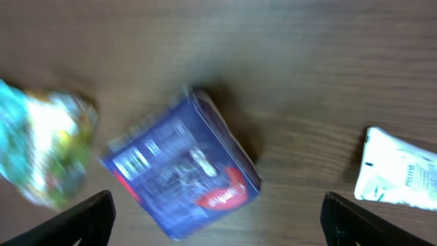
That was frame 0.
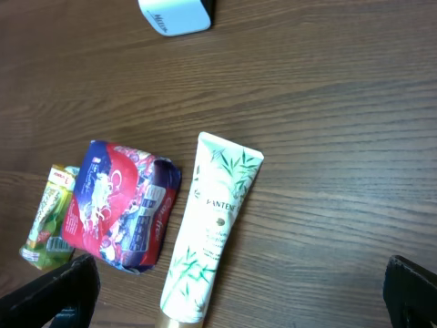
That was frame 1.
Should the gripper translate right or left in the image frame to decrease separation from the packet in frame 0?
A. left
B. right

B

